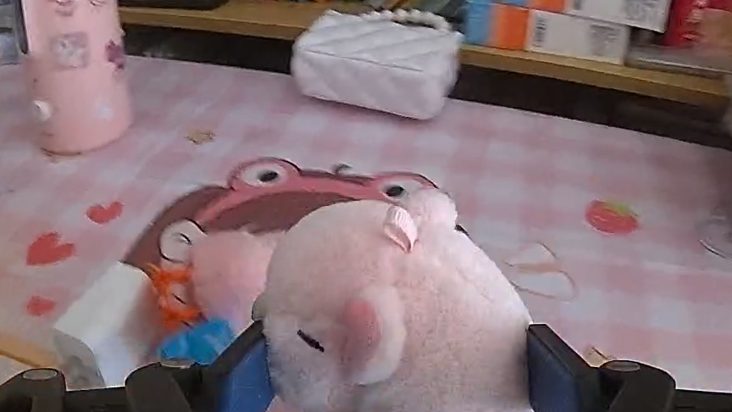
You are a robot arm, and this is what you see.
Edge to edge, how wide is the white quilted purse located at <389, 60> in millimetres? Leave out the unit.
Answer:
129
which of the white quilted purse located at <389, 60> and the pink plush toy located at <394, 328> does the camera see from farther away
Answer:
white quilted purse
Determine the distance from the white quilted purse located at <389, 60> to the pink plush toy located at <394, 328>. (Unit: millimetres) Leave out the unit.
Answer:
382
